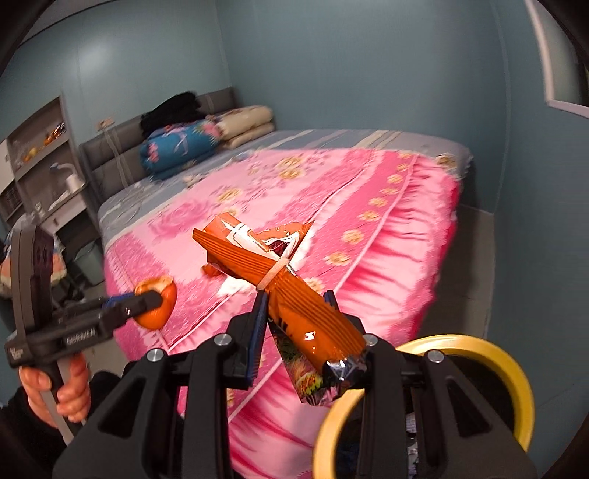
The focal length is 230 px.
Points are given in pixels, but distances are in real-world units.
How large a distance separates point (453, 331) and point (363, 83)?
5.519 ft

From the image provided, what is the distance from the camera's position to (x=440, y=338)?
0.220m

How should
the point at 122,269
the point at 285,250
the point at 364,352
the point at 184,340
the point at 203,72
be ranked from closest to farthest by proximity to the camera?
the point at 364,352 < the point at 285,250 < the point at 184,340 < the point at 122,269 < the point at 203,72

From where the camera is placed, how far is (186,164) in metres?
1.564

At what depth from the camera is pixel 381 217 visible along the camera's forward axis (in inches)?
22.31

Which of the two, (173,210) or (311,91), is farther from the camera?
(311,91)

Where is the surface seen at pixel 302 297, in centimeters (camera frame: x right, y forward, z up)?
(0.3, 9.4, -2.5)

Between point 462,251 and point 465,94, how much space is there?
1.017 metres

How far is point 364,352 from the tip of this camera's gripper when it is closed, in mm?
61

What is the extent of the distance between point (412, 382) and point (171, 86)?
2676 millimetres

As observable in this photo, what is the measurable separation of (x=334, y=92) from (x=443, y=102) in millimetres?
886

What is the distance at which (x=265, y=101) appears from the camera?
2050 millimetres

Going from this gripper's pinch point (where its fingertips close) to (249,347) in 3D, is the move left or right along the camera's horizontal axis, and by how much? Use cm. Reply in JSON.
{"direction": "left", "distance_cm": 1.9}

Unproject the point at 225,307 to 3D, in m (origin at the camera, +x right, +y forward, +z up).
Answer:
(-0.140, 0.423, -0.136)

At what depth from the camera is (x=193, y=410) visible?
0.146ft

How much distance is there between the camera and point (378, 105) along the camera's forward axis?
55.11 inches

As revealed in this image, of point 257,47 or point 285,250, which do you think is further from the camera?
point 257,47

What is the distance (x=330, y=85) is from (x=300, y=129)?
1.846 feet

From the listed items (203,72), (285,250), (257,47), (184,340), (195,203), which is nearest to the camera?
(285,250)

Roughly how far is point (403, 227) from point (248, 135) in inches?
70.57

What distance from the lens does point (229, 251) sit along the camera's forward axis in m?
0.129

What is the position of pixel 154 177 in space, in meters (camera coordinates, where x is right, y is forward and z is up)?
(-1.125, 1.494, 0.490)

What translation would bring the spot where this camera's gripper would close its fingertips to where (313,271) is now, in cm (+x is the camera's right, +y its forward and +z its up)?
(3.4, 33.7, -2.9)

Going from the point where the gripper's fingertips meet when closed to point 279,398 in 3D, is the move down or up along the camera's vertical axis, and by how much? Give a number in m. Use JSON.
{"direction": "down", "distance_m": 0.189}

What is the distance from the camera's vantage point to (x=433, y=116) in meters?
1.171

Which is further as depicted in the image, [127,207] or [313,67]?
[313,67]

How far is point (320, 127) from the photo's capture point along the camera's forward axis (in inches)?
72.85
